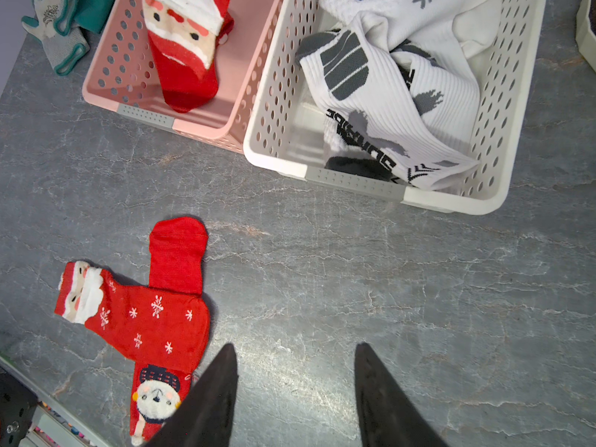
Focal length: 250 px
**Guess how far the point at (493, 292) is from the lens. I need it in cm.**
25 cm.

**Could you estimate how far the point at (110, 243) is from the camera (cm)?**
36 cm.

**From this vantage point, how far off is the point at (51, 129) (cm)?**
41 cm.

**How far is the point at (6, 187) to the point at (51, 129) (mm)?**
127 mm.

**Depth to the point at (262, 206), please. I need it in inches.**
12 in.

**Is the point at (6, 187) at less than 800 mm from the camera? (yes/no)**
Yes.

